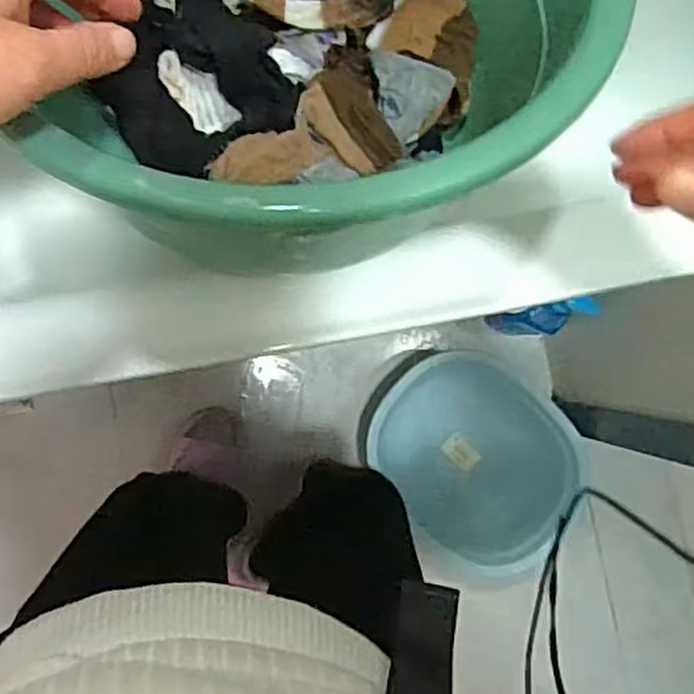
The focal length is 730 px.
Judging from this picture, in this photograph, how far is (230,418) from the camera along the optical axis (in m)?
1.292

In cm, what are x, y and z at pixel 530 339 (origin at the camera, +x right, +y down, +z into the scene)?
(31.7, -2.0, 135.4)

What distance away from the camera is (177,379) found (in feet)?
4.193

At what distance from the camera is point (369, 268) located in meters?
0.495

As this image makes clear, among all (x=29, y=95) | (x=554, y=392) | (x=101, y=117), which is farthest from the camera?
(x=554, y=392)

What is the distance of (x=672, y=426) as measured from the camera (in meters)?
1.197

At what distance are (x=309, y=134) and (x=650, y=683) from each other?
130.5cm

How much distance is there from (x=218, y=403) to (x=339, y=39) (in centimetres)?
86.6

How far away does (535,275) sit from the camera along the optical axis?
20.18 inches

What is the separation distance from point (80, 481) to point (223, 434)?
0.258 meters

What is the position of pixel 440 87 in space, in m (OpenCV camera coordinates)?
(0.059, -0.171, 0.474)

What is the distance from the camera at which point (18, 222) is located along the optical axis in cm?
55.3

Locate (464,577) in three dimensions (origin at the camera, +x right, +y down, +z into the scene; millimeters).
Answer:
(173, 351, 1197)

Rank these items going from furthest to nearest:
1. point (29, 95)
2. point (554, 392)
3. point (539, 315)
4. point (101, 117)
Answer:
1. point (554, 392)
2. point (539, 315)
3. point (101, 117)
4. point (29, 95)

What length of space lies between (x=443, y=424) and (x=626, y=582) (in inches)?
16.65

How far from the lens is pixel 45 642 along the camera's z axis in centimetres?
40.5

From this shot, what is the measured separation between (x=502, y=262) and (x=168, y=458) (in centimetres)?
90.1

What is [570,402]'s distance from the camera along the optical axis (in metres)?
1.323

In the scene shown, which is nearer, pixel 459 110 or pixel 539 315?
pixel 459 110

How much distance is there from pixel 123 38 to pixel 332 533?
3.410ft

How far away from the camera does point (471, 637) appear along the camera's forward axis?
46.67 inches

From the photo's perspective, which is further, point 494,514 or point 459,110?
point 494,514
